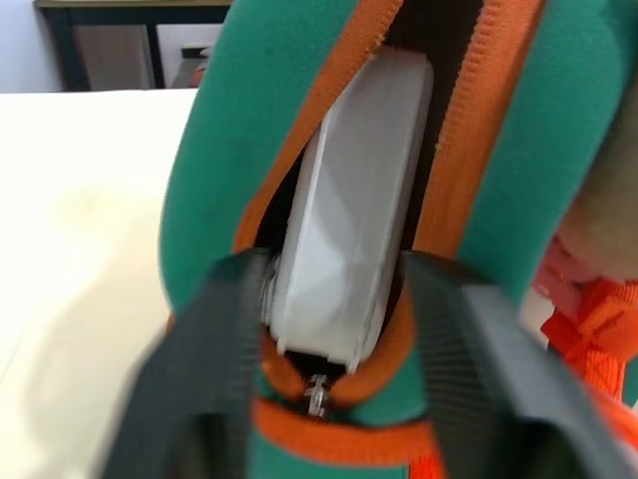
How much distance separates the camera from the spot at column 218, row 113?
~100 millimetres
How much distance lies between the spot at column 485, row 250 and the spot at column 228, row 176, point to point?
~54 millimetres
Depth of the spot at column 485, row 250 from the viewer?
~92 millimetres
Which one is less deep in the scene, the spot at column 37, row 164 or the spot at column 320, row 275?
the spot at column 320, row 275
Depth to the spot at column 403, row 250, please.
~97 millimetres
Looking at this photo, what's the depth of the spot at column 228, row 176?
~106 millimetres
